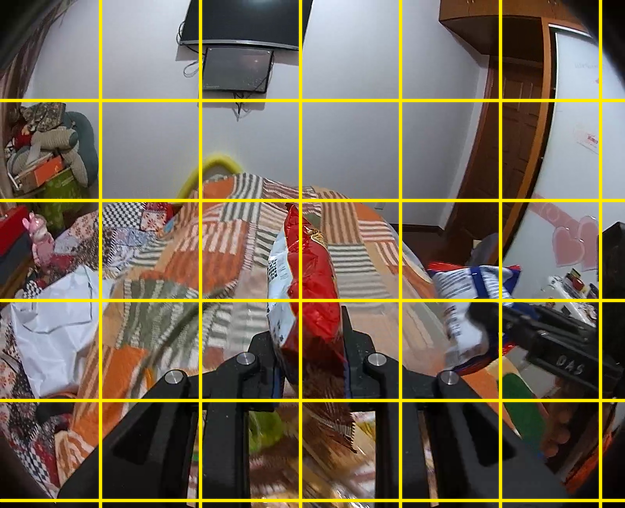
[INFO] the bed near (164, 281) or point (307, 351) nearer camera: Point (307, 351).
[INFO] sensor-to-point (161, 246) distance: 501 mm.
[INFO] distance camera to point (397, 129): 1586 mm.
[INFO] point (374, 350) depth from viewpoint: 87 mm.
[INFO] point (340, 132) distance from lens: 1498 mm.
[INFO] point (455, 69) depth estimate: 1348 mm.
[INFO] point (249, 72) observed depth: 1041 mm.
